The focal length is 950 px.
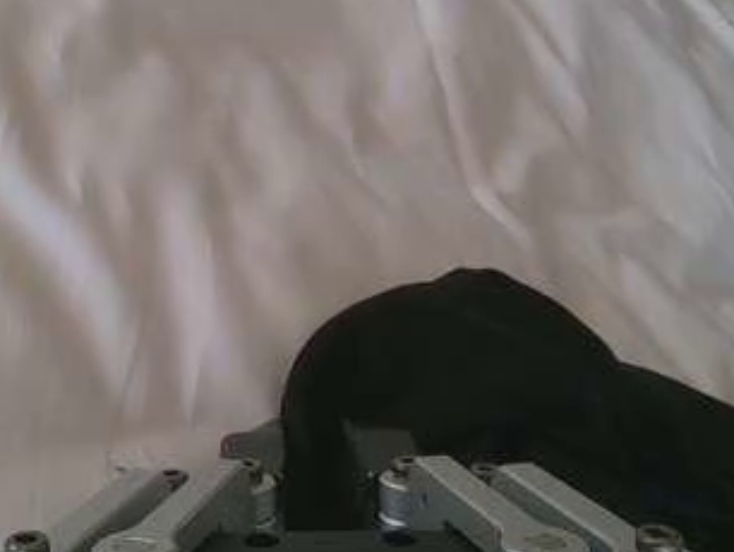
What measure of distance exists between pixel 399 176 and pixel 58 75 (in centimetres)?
13.1

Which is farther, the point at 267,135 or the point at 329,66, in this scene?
the point at 329,66

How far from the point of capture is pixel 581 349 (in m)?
0.269

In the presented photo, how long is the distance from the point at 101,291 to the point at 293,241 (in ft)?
0.241

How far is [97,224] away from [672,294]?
0.258 m

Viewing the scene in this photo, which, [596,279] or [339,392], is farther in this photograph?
[596,279]

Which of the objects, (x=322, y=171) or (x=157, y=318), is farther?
(x=322, y=171)

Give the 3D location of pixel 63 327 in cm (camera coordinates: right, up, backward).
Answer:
(-6.9, -1.2, -21.1)

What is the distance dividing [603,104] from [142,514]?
400mm

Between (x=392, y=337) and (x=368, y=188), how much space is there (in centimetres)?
9.2

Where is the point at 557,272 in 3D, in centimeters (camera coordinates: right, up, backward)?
(7.1, 0.2, -36.6)

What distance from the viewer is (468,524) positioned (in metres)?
0.151

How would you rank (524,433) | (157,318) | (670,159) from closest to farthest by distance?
(157,318), (524,433), (670,159)

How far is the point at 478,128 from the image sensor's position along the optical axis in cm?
41.1

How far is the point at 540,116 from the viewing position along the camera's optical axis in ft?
1.481

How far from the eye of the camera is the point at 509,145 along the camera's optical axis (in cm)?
41.6

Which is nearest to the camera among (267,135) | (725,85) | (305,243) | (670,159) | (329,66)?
(305,243)

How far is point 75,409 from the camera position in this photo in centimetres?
19.9

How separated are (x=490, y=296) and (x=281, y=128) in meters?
0.102

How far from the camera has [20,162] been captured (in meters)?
0.239

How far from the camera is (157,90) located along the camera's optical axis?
298mm

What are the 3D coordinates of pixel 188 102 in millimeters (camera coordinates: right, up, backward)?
(-58, 57, -302)

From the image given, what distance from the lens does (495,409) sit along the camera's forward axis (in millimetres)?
250
